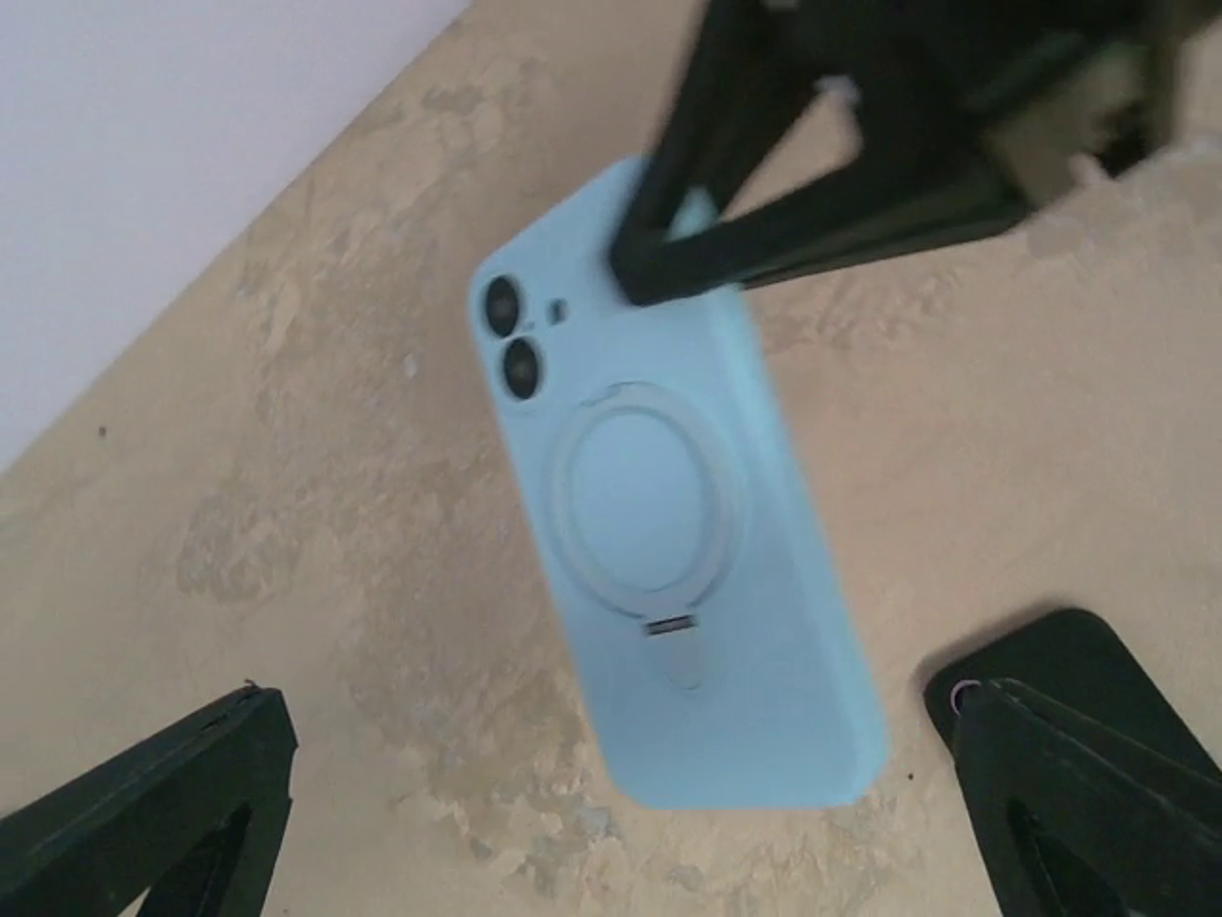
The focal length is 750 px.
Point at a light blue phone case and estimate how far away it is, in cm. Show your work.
Position in the image: (722, 673)
Edges: (566, 200), (766, 806)
Apparent size = sqrt((766 - 566)^2 + (806 - 200)^2) = 638 px
True size ≈ 14.9 cm
Distance from the camera = focal length * true size / apparent size = 750 * 14.9 / 638 = 17.5 cm
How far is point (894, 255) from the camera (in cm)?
15.8
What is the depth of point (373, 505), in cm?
40.0
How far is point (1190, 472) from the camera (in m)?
0.302
